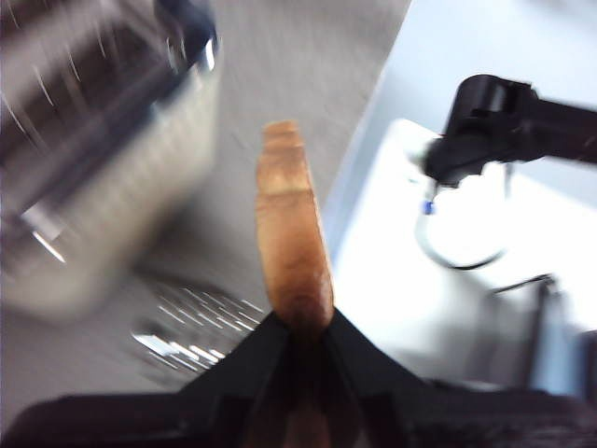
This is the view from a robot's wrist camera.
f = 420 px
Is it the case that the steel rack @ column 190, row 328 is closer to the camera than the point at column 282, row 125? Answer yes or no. No.
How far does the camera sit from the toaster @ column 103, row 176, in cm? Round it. 27 centimeters.
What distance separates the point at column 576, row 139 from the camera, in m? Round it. 0.40 meters.
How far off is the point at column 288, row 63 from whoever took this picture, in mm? 548 millimeters.
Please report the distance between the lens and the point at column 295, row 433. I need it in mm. 110 millimeters.
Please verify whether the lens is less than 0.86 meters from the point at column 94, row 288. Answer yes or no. Yes.
